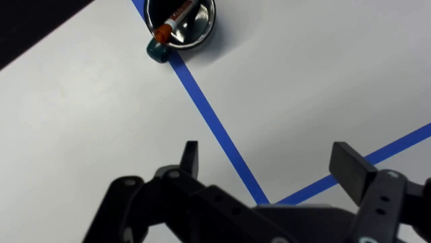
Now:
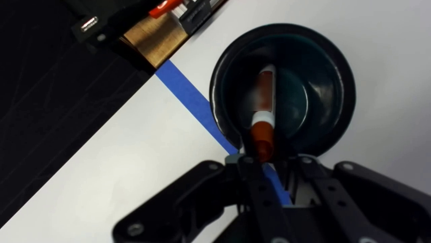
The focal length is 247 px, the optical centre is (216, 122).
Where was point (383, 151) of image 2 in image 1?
[246, 63]
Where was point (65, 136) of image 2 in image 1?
[47, 24]
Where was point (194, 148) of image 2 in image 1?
[139, 39]
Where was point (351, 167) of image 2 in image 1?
on the gripper
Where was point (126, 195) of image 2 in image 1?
[94, 59]
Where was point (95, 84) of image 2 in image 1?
out of view
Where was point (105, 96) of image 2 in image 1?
out of view
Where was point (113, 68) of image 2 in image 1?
out of view
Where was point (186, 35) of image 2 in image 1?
out of view
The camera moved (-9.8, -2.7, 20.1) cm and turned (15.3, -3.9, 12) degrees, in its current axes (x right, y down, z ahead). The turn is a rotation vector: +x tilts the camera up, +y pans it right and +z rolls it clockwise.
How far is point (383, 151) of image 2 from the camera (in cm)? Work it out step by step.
Match in image 1: (246, 63)
Lens distortion: small
Corrected for the turn = (246, 63) rotated by (-15.3, 3.9, -12) degrees = (256, 123)
Shift in x = 256 - 383 = -127 px
Pixels from centre = 256 - 216 = 40 px
Depth = (focal length × move right - pixels from centre × move ahead) / shift = (247 × (-9.8) - 40 × 20.1) / (-127) = (-2420.6 - 804) / (-127) = -3224.6 / (-127) = 25.4 cm
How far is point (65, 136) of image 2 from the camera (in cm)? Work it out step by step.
Match in image 1: (47, 24)
Lens distortion: small
Corrected for the turn = (47, 24) rotated by (-15.3, 3.9, -12) degrees = (69, 128)
Shift in y = 128 - 136 = -8 px, too small to triangulate
Depth ≈ 111.1 cm
